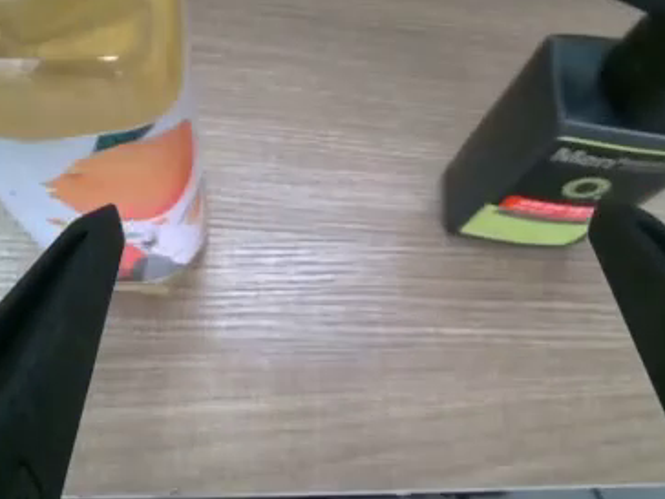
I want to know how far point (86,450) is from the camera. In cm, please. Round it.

That's 23 centimeters.

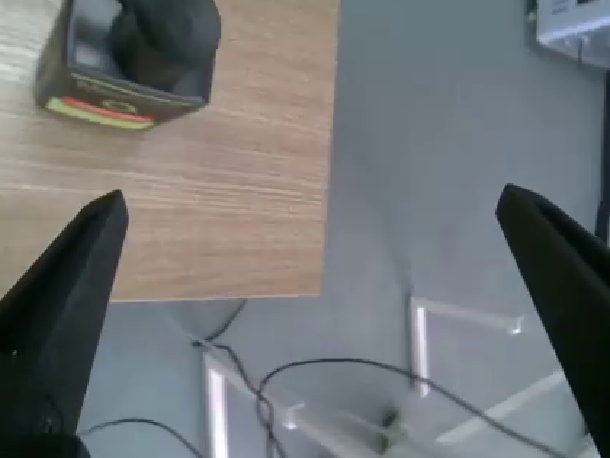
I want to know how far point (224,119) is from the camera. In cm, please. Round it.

That's 33 centimeters.

